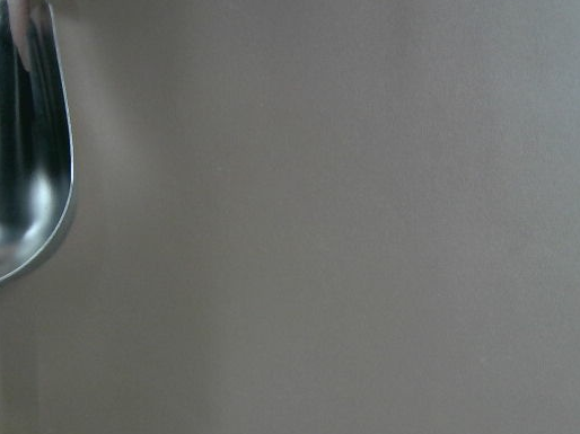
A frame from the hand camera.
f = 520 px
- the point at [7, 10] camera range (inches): 10.2
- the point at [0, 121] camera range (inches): 9.9
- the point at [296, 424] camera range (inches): 11.1
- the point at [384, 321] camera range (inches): 10.9
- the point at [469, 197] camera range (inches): 10.7
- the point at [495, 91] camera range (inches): 10.5
